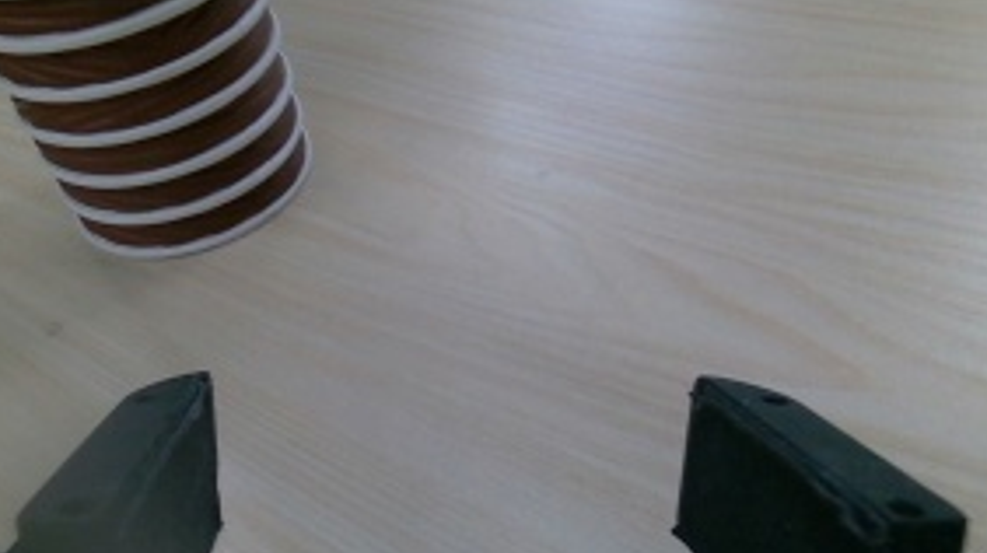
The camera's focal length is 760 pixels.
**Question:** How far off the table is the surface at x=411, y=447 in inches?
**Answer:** approx. 0 in

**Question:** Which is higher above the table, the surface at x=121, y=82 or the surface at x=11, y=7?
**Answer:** the surface at x=11, y=7

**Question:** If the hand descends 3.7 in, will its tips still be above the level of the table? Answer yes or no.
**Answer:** no

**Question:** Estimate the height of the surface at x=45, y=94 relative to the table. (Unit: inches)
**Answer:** approx. 2 in

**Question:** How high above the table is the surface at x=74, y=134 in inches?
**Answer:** approx. 2 in

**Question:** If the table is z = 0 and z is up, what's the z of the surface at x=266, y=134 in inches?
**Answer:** approx. 1 in

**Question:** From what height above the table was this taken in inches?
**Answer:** approx. 6 in

